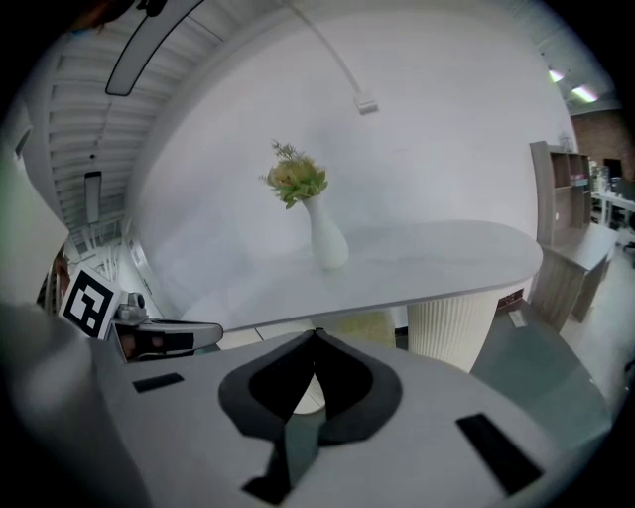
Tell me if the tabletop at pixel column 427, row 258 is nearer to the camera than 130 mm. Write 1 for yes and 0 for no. 0
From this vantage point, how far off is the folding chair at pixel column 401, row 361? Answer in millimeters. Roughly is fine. Not visible.
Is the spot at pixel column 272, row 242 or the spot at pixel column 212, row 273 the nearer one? The spot at pixel column 272, row 242.
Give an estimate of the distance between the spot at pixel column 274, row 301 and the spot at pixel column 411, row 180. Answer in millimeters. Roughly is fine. 711 mm.
